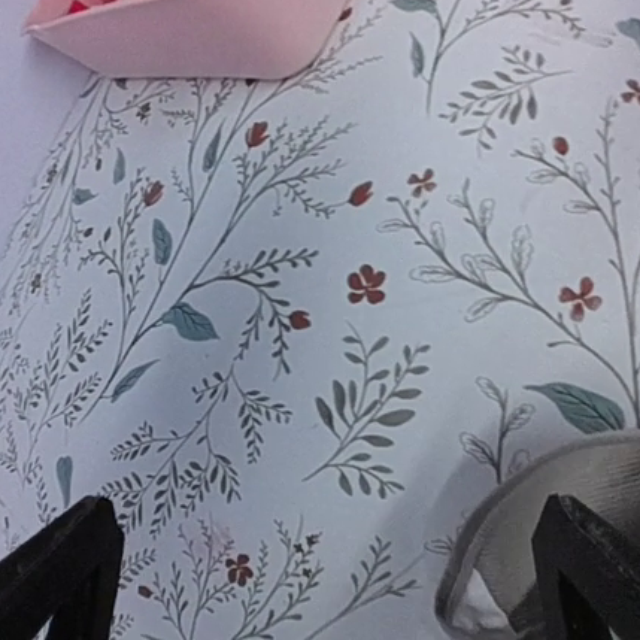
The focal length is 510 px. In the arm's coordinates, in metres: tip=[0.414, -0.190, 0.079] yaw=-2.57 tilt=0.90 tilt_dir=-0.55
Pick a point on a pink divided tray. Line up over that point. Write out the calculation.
Pink divided tray: at (257, 14)
Spot straight below the gripper: (438, 496)
Error right in the picture ≈ -0.048 m
Error up in the picture ≈ 0.191 m
Picture right, in the arm's axes = (cos(yaw), sin(yaw)) = (cos(-2.57), sin(-2.57)) = (-0.841, -0.541)
Picture up, in the arm's axes = (-sin(yaw), cos(yaw)) = (0.541, -0.841)
Move = error right × picture right + error up × picture up = -0.048 × (-0.841, -0.541) + 0.191 × (0.541, -0.841) = (0.144, -0.135) m
Target = tip + move = (0.414, -0.190) + (0.144, -0.135) = (0.558, -0.325) m
Distance to move = √(0.144² + (-0.135)²) = 0.197 m
Lined up before the move (within 0.02 m)? 0.197 ≥ 0.02, so no
